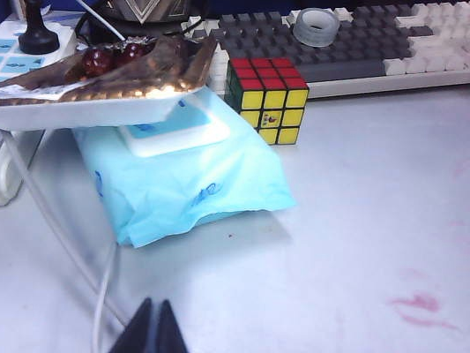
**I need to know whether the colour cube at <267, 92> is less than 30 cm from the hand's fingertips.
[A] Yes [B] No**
A

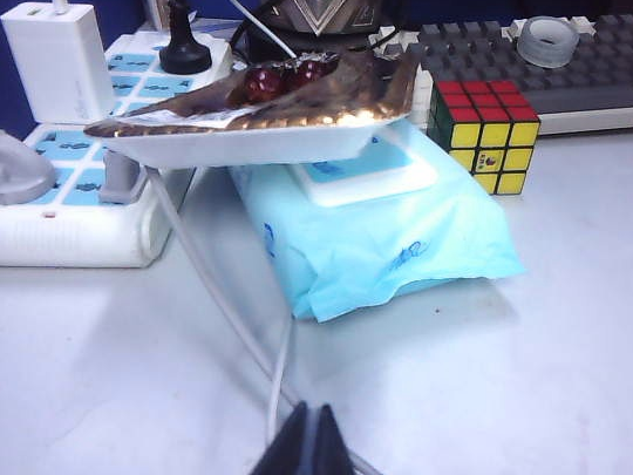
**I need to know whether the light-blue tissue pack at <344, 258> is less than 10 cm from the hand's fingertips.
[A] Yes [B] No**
B

